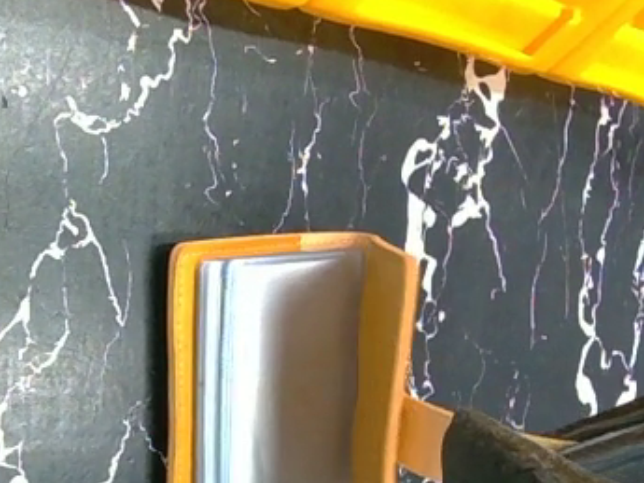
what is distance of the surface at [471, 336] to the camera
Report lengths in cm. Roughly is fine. 36 centimeters
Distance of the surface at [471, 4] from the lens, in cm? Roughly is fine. 27 centimeters
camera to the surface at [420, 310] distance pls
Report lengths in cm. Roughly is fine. 34 centimeters
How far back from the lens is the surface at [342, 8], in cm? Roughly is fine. 25 centimeters
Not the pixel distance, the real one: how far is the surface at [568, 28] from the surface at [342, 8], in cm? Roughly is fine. 10 centimeters
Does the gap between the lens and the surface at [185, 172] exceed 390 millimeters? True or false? false
